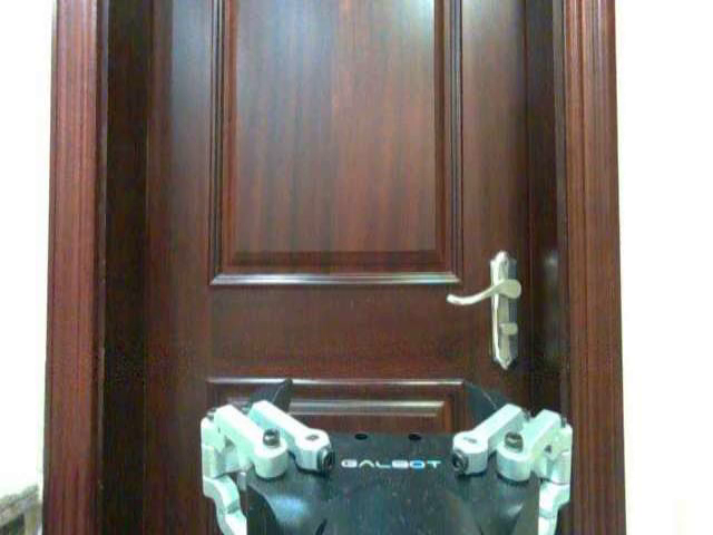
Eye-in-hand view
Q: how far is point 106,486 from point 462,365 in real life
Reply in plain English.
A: I get 59.2 centimetres.
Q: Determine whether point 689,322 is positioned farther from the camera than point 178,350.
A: no
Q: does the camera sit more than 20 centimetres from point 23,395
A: yes
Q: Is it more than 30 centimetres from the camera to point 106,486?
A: yes
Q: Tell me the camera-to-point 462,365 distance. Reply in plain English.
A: Estimated at 63.1 centimetres.
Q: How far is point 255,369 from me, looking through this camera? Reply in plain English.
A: 64.4 centimetres, roughly.
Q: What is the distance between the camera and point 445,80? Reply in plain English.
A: Its depth is about 65.5 centimetres.
